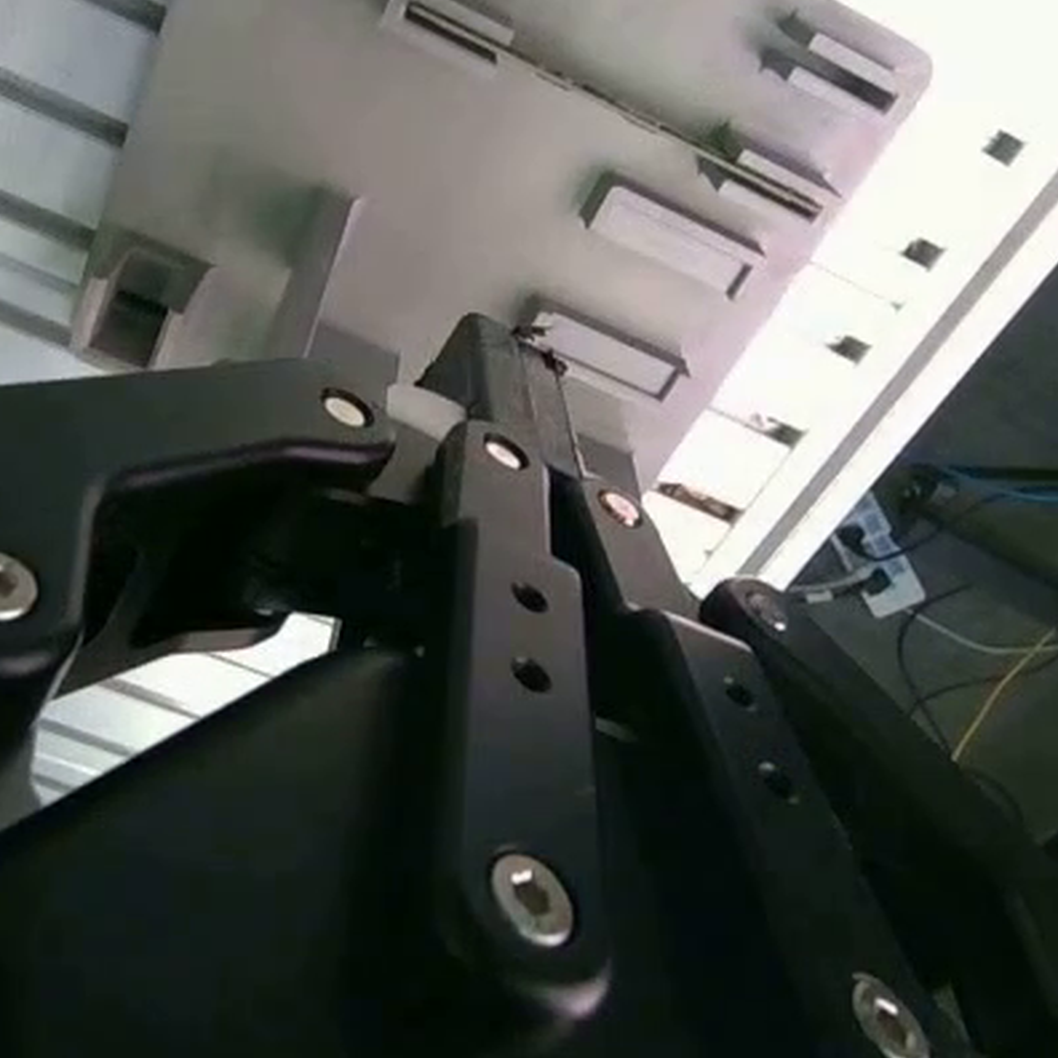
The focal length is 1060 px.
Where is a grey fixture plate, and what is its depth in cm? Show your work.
Location: (292, 94)
Edges: (172, 3), (757, 325)
Size in the image = sqrt((757 - 172)^2 + (325 - 3)^2) = 668 px
Real size ≈ 21.4 cm
Distance = focal length * real size / size in the image = 1060 * 21.4 / 668 = 34.0 cm
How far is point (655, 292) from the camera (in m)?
0.354
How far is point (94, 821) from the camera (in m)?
0.064
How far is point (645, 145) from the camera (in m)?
0.329
